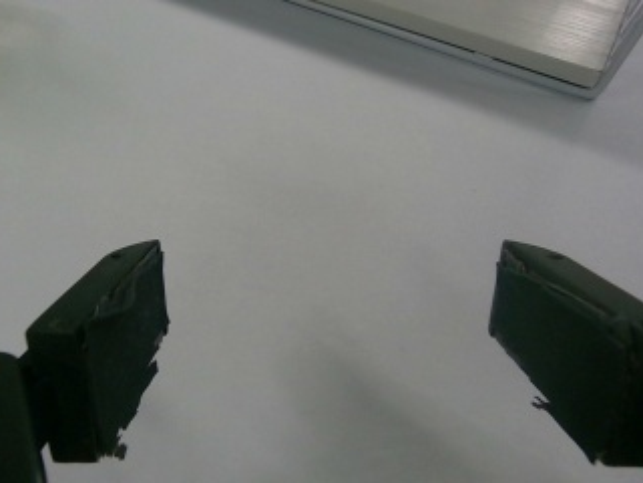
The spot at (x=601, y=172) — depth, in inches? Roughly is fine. 8 in or so.
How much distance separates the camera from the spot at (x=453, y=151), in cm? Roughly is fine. Somewhere near 20 cm.
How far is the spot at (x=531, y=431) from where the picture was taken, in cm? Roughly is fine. The spot at (x=531, y=431) sits about 13 cm away.
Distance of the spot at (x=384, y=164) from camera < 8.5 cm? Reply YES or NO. NO
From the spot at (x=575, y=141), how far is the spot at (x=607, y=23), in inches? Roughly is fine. Close to 4 in.
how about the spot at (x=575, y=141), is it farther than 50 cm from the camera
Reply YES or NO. NO
